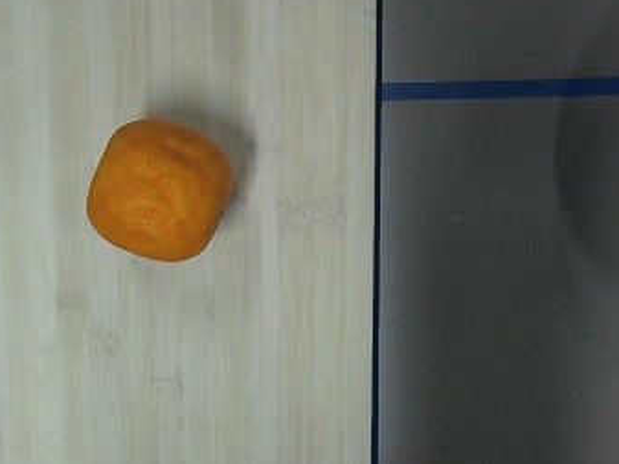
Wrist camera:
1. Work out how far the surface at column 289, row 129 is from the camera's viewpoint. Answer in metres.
0.487 metres
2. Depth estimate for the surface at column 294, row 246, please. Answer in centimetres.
49.5 centimetres
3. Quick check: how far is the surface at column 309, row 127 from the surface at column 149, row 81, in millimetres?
95 millimetres
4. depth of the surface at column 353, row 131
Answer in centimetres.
48.9 centimetres
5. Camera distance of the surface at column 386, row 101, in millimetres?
491 millimetres
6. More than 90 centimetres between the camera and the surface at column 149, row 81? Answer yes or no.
no
